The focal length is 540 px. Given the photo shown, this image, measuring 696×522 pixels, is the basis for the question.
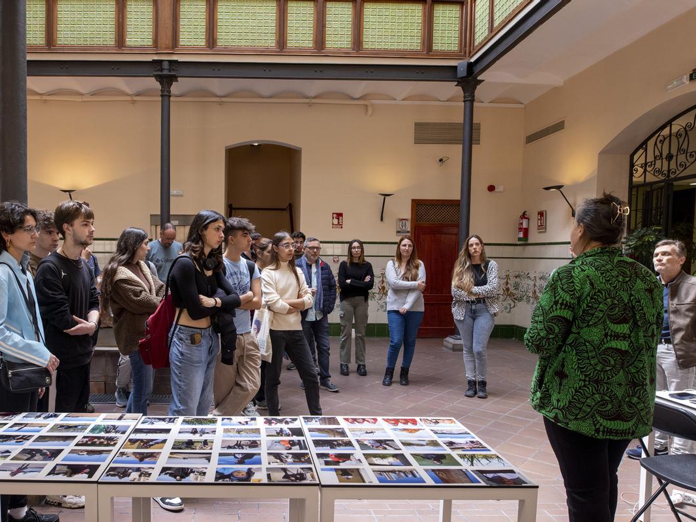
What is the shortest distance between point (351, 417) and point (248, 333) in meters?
1.45

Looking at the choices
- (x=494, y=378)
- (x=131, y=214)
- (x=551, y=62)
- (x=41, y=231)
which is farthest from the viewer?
(x=131, y=214)

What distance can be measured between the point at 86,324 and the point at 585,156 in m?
7.71

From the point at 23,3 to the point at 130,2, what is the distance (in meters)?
5.51

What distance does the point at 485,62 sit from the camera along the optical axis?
816 centimetres

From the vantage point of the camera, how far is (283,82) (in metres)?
9.52

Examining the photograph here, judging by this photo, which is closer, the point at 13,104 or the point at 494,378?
the point at 13,104

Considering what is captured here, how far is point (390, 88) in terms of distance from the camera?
32.0 ft

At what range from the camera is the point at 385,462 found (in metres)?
2.14

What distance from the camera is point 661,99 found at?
6.90 metres

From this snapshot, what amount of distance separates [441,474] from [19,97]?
12.7 feet

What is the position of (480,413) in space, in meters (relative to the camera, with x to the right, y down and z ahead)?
(1.34, 1.54, 5.51)

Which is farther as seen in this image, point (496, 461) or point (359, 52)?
point (359, 52)

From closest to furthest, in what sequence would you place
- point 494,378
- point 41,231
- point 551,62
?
point 41,231 < point 494,378 < point 551,62

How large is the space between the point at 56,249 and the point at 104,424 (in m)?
1.47

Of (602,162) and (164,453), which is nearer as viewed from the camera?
(164,453)

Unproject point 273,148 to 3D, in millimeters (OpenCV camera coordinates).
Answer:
(-1950, -2946, 14109)

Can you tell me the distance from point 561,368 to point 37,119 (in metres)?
10.8

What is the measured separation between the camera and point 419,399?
19.6 feet

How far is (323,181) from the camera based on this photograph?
10.3 meters

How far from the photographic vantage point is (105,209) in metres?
10.1

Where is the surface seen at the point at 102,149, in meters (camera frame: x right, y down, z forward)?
(-4.66, -2.11, 10.12)

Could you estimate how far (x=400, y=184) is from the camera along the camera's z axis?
10.4 meters
